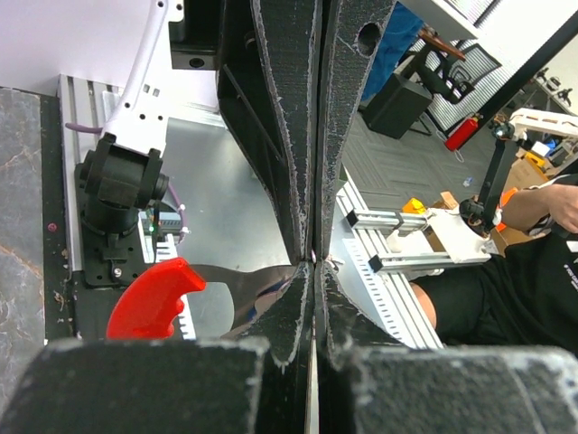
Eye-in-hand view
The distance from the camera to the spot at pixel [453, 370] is 3.0 centimeters.
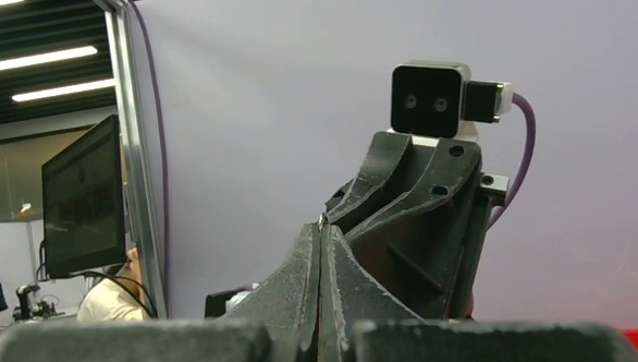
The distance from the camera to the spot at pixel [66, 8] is 316.8 centimeters.
